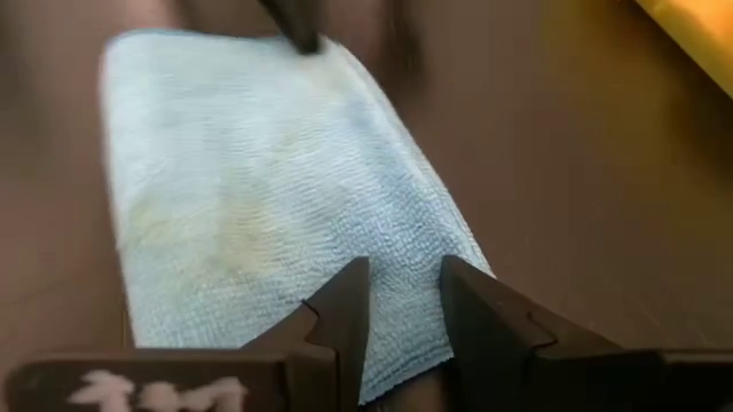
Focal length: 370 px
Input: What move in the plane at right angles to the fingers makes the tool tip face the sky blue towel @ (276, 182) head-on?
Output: 4.3 centimetres left and 1.7 centimetres up.
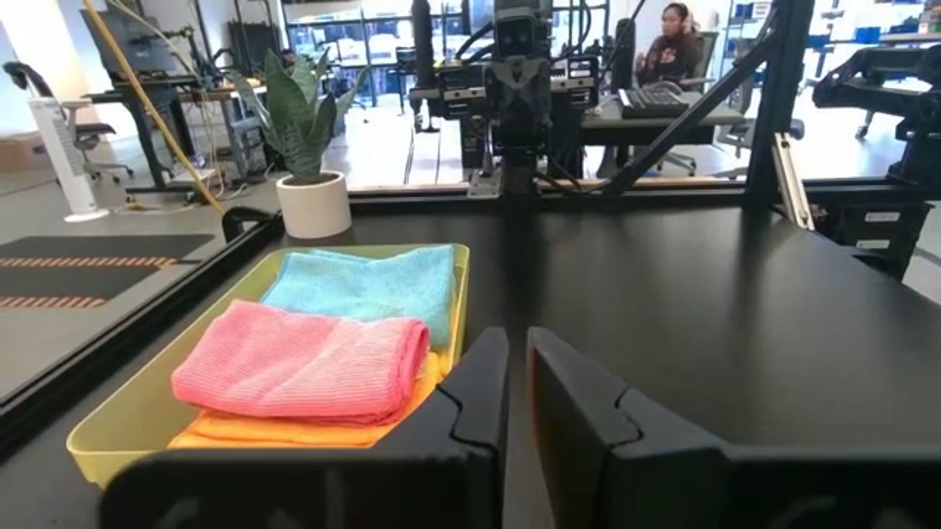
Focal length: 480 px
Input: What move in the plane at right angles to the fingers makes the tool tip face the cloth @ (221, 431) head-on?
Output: 16.5 centimetres left and 13.6 centimetres down.
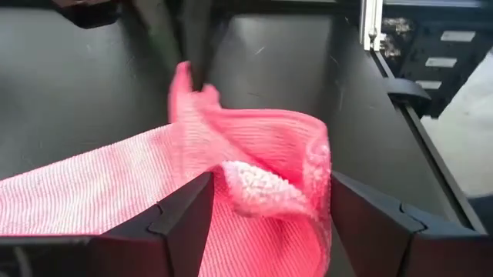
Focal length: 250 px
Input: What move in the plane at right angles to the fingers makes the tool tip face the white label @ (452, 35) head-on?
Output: 29.7 centimetres right and 7.8 centimetres up.
